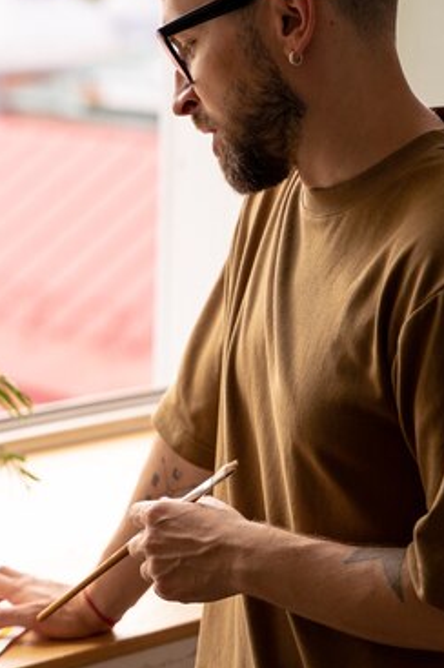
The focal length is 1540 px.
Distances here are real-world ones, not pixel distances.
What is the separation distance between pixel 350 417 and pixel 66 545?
0.86 metres

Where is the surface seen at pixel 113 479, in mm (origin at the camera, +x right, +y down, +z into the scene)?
(-169, 227, 2406)

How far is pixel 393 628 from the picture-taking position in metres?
1.30

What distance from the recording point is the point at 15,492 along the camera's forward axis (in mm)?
2318

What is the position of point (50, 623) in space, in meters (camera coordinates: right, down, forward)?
(-0.20, 0.33, 1.77)

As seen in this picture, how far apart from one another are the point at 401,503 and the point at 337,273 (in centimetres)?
21

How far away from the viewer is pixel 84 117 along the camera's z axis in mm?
7503

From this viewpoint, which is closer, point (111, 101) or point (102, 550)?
point (102, 550)

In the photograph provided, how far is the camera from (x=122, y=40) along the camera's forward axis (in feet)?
17.4

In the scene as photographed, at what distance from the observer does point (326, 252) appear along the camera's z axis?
4.69ft

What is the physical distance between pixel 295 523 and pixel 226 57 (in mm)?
435

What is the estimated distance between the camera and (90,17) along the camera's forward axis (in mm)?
6655

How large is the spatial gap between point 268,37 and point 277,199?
0.72 ft

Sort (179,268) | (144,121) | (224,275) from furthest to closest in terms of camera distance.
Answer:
(144,121), (179,268), (224,275)

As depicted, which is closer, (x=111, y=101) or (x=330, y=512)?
(x=330, y=512)

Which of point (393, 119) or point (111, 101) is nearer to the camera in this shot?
point (393, 119)

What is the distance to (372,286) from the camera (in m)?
1.34

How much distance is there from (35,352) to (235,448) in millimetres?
5954

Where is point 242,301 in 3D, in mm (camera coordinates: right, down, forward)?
(21, -34, 1583)

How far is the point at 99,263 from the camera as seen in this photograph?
29.1 feet

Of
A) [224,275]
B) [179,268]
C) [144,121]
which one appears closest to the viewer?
[224,275]

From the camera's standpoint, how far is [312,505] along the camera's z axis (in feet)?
4.64

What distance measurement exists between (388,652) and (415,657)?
2 cm
